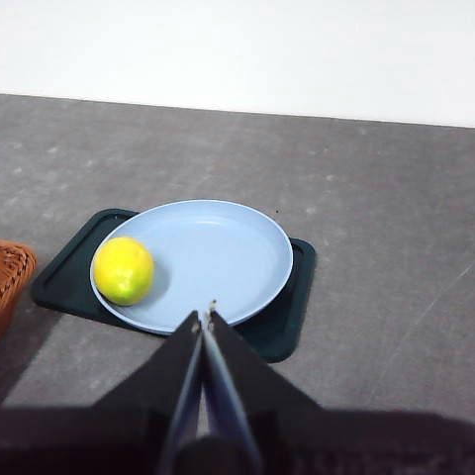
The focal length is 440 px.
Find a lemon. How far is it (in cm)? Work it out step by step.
Position in the image: (124, 264)
Edges: (100, 247), (146, 293)
Size in the image = sqrt((146 - 100)**2 + (293 - 247)**2) = 65 px
True size ~ 6.1 cm
Distance = focal length * true size / size in the image = 440 * 6.1 / 65 = 41.3 cm
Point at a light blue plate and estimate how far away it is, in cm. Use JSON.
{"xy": [221, 251], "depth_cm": 47.5}
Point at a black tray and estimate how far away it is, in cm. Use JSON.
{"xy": [60, 289], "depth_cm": 45.1}
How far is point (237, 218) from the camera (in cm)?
49.8
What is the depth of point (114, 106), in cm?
83.1
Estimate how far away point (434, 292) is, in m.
0.432
